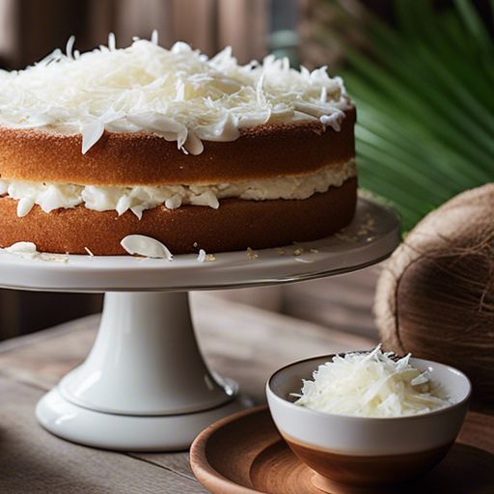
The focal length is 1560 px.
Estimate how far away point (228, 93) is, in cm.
86.0
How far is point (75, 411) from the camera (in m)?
0.89
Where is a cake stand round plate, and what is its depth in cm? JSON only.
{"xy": [136, 318], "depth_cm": 90.2}
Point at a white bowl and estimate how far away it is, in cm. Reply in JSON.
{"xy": [366, 434], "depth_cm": 72.7}
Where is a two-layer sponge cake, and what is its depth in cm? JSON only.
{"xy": [143, 151], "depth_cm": 80.4}
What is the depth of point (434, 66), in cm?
123.9
